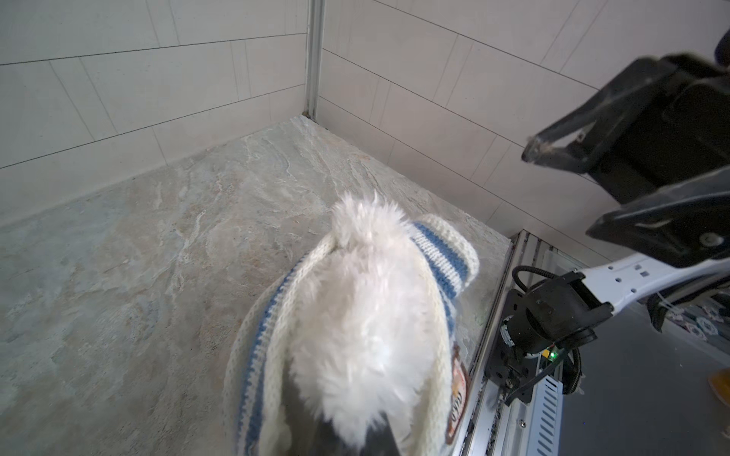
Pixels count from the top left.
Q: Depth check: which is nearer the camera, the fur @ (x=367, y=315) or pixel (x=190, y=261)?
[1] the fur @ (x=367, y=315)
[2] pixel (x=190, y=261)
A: [1] the fur @ (x=367, y=315)
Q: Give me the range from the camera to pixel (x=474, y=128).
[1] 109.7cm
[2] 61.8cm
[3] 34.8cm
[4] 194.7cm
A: [2] 61.8cm
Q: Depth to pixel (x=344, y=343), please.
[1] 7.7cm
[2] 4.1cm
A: [1] 7.7cm
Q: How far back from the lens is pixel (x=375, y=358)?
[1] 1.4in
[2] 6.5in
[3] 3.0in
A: [3] 3.0in
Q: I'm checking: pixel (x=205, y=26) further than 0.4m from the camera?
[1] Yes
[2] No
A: [1] Yes
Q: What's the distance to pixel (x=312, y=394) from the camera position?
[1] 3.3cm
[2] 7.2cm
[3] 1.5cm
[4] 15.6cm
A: [2] 7.2cm
